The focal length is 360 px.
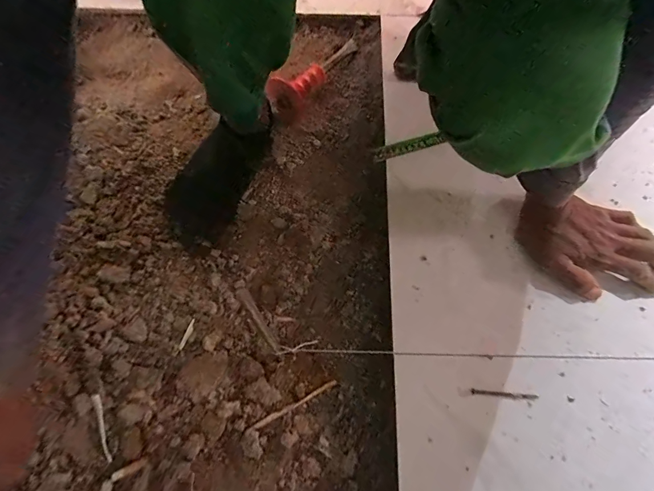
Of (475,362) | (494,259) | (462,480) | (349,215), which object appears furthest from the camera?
(349,215)

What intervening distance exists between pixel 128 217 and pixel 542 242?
576 mm

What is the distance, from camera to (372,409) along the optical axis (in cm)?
40.8

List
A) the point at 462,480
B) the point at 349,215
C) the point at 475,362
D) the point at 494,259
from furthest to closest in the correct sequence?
1. the point at 349,215
2. the point at 494,259
3. the point at 475,362
4. the point at 462,480

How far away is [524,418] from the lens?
0.38 meters

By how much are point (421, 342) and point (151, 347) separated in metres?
0.33

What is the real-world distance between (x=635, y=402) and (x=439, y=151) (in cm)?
37.8

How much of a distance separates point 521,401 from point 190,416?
373mm

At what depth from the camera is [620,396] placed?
392 millimetres

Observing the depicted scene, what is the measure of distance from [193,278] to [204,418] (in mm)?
176

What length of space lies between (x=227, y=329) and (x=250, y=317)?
32mm

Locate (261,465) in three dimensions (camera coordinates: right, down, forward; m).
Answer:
(-0.070, 0.239, 0.411)

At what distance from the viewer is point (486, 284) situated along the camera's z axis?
0.45 meters

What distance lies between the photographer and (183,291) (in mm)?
501

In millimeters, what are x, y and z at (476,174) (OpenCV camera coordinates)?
(217, -103, 507)

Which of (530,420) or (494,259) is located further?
(494,259)

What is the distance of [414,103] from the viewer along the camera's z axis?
580 mm

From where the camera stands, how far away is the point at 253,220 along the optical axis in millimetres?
545

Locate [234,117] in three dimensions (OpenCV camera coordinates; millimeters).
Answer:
(-152, -212, 595)

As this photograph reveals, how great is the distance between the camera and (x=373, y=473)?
0.38 meters

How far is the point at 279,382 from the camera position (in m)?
0.45

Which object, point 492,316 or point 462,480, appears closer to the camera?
point 462,480
